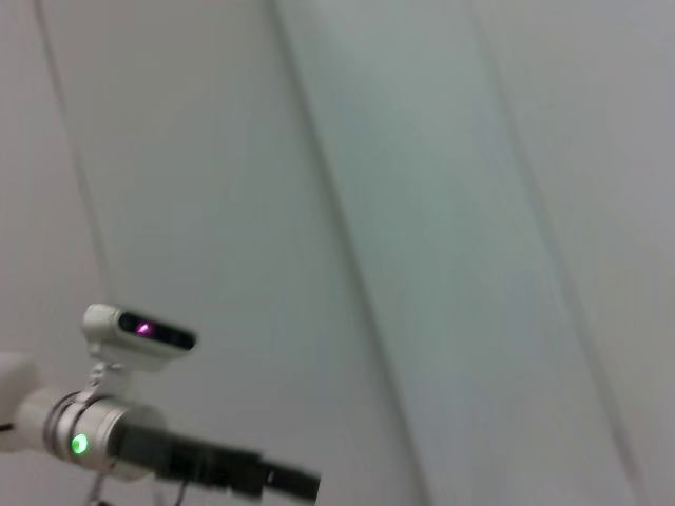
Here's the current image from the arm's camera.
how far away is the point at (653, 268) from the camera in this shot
I'd say 0.54 m.
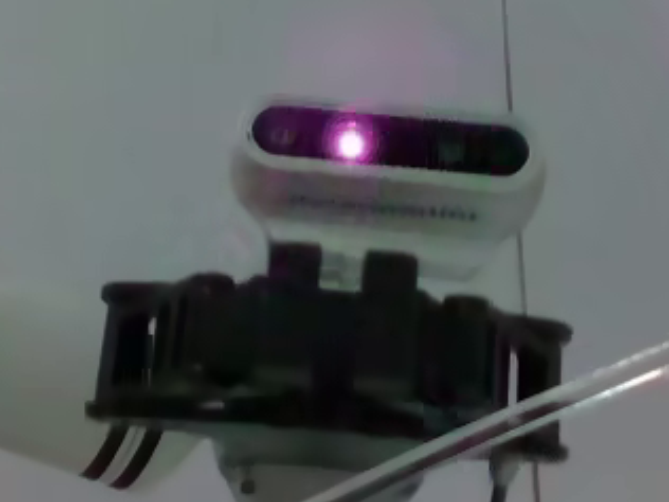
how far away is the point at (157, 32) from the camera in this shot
I'd say 0.78 m.
